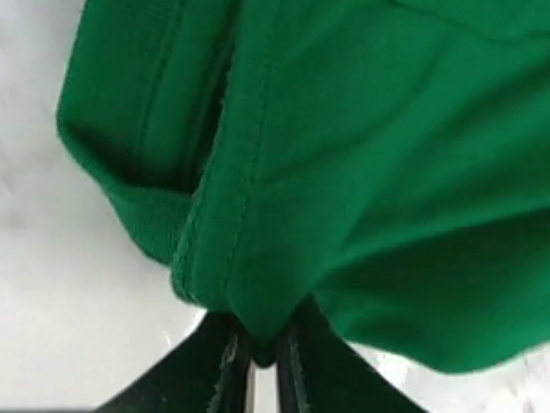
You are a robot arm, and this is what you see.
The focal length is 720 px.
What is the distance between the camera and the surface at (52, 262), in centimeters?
14.9 centimeters

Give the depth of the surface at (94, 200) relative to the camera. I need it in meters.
0.142 meters

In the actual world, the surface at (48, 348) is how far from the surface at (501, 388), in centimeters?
11.9 centimeters

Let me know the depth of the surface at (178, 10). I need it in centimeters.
11.7 centimeters

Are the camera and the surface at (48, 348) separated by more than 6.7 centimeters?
Yes

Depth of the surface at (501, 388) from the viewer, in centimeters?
19.5 centimeters

